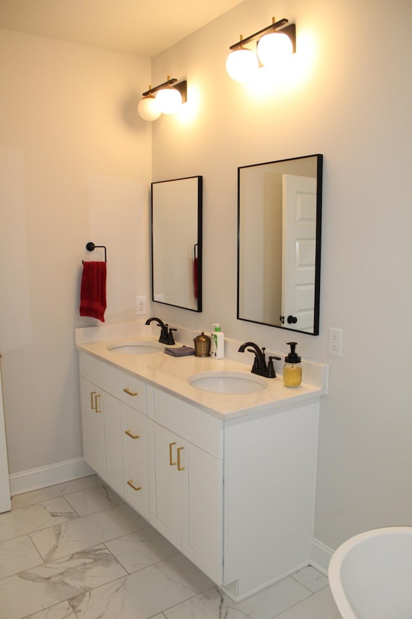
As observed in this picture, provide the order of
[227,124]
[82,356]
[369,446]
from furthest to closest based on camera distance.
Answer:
1. [82,356]
2. [227,124]
3. [369,446]

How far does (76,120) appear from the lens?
2945mm

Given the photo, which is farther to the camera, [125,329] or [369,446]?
[125,329]

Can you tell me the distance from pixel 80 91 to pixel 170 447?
211 centimetres

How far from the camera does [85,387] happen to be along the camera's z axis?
3.02 meters

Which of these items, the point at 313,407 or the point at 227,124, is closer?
the point at 313,407

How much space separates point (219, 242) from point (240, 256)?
0.74 ft

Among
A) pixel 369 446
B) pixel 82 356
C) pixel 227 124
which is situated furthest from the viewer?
pixel 82 356

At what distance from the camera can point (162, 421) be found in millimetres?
2240

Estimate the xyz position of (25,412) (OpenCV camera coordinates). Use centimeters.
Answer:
(-107, 61, 295)

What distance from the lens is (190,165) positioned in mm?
2889

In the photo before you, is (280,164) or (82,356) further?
(82,356)

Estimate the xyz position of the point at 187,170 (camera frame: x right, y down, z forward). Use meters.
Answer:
(-0.11, -0.81, 2.92)

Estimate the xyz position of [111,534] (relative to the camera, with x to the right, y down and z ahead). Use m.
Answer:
(-0.48, 1.14, 2.54)

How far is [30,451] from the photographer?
2990 mm

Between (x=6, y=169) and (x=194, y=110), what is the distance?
3.59ft

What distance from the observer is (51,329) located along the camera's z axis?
2984 millimetres

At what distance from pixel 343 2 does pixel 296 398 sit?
1.56m

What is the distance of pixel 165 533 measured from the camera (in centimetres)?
229

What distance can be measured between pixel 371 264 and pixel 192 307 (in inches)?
49.6

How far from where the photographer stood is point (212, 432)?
6.27 feet

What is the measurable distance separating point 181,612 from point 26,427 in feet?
4.79

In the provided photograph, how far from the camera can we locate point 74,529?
2582mm
